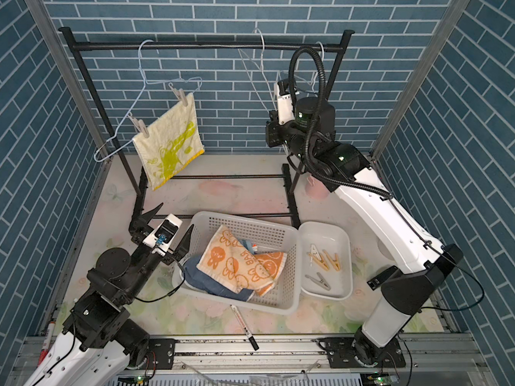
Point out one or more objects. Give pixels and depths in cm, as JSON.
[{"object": "blue patterned towel", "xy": [197, 278], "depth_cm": 81.8}, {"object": "orange patterned towel", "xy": [228, 262], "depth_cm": 82.4}, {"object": "white perforated plastic basket", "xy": [271, 236], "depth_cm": 91.9}, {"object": "white rectangular tray", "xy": [326, 271], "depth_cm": 90.0}]
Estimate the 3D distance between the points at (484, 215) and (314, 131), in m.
0.591
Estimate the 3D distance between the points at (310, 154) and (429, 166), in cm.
67.6
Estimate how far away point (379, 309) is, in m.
0.578
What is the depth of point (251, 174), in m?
1.178
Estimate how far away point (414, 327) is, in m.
0.803
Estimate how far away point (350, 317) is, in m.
0.823
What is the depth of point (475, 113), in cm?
76.9
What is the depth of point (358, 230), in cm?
100.4
